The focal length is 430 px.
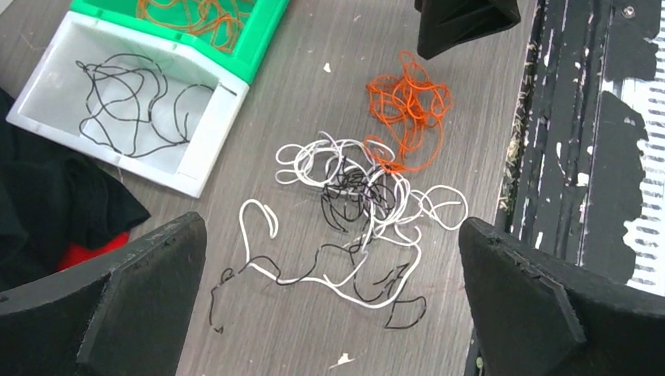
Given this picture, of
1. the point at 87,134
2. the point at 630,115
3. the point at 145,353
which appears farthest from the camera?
the point at 87,134

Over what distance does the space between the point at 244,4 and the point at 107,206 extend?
25.4 cm

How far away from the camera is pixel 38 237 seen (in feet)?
1.319

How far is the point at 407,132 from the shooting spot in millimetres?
416

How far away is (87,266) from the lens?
0.098 meters

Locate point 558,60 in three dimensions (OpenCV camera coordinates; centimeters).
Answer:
(22.0, -12.4, 41.1)

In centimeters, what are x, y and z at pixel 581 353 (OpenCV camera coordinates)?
(4.3, 2.9, 7.5)

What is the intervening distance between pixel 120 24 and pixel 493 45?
359 mm

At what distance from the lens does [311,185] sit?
1.340 ft

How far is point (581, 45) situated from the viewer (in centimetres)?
41.0

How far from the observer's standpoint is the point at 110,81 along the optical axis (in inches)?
17.47

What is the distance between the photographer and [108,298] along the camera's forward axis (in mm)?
88

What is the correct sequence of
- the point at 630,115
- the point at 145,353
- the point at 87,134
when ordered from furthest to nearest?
the point at 87,134, the point at 630,115, the point at 145,353

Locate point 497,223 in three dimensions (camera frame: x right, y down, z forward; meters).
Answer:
(0.148, 0.032, 0.387)

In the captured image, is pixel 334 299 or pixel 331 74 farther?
pixel 331 74

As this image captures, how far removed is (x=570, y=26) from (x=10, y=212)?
477mm

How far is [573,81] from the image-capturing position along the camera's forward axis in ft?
1.322

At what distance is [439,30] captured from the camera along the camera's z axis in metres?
0.293

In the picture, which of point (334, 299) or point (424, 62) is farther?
point (424, 62)

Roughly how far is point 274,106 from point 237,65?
0.057 metres

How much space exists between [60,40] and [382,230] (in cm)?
34.9

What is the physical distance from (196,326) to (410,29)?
359 millimetres
